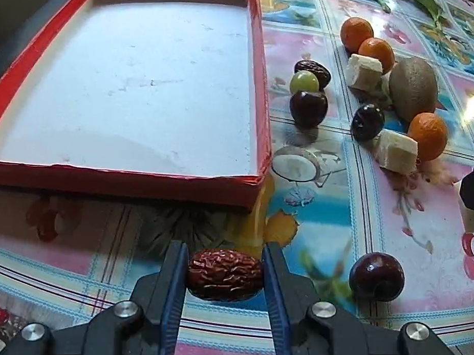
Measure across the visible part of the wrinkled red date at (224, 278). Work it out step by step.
Physical size: about 1.9 cm
Edges: (224, 248), (224, 301)
Apparent size = 301 - 248 = 53 px
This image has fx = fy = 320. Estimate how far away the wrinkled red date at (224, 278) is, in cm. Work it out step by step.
Distance from the camera = focal length * physical size / apparent size = 320 * 1.9 / 53 = 11.5 cm
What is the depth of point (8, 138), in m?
0.190
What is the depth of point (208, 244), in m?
0.163
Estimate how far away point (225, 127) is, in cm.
20.9
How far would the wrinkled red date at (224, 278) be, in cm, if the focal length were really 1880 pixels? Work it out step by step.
Distance from the camera = focal length * physical size / apparent size = 1880 * 1.9 / 53 = 67.4 cm
